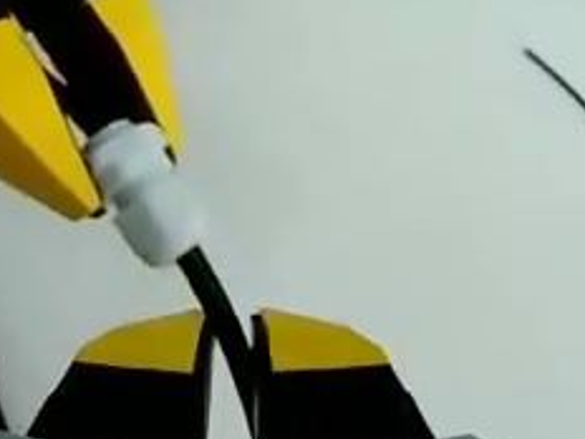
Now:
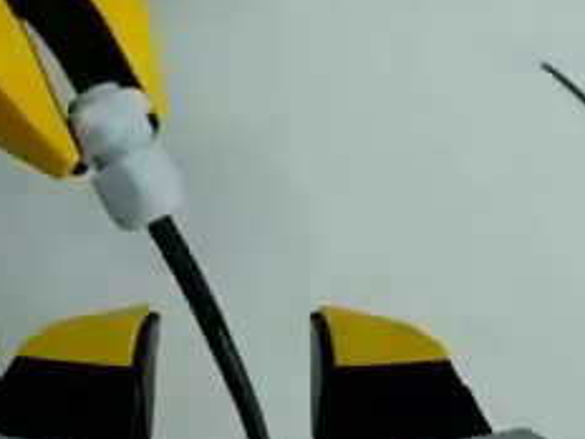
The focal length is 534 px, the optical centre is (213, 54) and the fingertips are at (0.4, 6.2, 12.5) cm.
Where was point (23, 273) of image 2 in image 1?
[12, 270]
